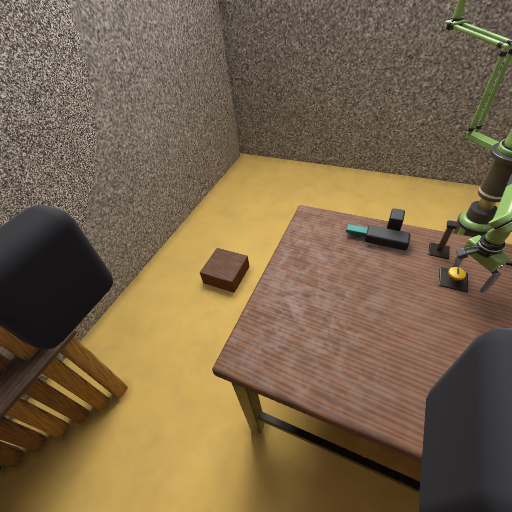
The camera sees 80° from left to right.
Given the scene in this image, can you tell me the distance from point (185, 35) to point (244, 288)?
178.7 centimetres

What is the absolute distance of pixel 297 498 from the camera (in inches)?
50.63

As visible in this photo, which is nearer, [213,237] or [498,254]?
[498,254]

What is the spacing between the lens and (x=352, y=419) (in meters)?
0.808

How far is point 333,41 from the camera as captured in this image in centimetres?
226.8

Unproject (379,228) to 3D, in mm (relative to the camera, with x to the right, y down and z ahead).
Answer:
(493, -110, 1221)

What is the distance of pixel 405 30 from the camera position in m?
2.061

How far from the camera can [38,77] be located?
134.7 cm

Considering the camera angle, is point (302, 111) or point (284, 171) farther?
point (284, 171)

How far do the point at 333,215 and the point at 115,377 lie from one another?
1.338 meters

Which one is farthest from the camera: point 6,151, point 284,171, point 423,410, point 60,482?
point 284,171

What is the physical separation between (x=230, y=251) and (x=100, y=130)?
1.054 metres

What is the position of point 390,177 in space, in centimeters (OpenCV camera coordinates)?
(121.6, -71.0, 276.6)

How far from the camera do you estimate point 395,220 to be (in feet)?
3.851

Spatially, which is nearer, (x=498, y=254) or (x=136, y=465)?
(x=498, y=254)

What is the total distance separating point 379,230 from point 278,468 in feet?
3.702

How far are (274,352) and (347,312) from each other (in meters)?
0.283

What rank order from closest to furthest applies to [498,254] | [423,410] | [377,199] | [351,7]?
1. [423,410]
2. [498,254]
3. [351,7]
4. [377,199]

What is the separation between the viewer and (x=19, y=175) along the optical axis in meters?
1.370

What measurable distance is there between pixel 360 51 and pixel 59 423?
9.811ft

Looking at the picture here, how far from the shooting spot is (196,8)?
7.033 ft

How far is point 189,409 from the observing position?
5.150ft

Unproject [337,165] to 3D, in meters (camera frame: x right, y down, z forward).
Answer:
(0.788, -0.875, 2.958)
